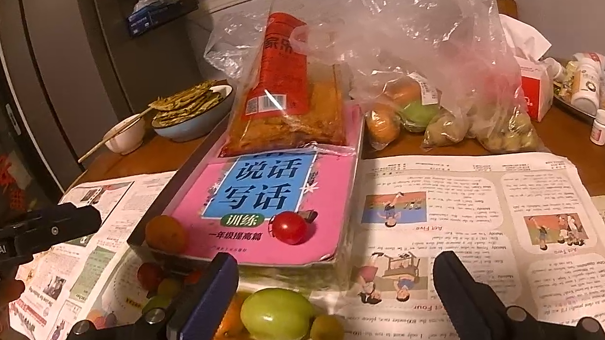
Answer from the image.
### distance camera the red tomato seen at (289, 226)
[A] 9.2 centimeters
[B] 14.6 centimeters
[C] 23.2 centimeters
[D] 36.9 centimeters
C

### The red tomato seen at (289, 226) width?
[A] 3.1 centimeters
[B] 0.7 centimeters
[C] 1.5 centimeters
A

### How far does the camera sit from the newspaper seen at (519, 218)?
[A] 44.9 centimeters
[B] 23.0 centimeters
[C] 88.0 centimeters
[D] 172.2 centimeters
B

